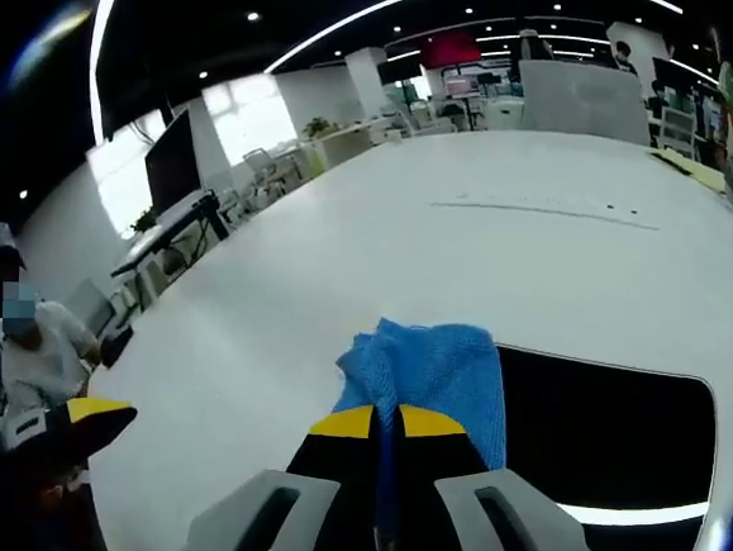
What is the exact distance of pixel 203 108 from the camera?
10.783ft

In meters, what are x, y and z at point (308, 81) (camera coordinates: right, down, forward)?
(-1.292, -4.255, 4.602)

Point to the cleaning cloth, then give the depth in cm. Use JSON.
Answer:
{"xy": [441, 376], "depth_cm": 11.6}

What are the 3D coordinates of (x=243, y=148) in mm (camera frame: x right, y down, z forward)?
(-2206, -2294, 4037)

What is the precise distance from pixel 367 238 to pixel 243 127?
5.023m

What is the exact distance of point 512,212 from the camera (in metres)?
0.268

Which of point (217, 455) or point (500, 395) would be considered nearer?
point (500, 395)

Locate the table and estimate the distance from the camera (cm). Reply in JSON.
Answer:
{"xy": [396, 243], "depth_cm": 28.2}

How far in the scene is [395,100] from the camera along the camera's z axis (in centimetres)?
164.8

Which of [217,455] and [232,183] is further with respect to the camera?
[232,183]

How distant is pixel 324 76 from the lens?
4818 millimetres

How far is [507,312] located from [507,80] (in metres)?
5.226

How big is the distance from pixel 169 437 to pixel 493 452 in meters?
0.243

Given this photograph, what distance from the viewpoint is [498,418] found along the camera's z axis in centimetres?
9.4

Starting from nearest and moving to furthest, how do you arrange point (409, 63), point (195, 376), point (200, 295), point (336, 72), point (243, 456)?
point (243, 456) < point (195, 376) < point (200, 295) < point (409, 63) < point (336, 72)

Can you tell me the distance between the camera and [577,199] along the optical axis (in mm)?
249

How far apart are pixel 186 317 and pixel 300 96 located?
5.848 m

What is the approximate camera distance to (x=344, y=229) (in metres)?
0.358

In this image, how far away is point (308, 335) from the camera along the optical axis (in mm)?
208
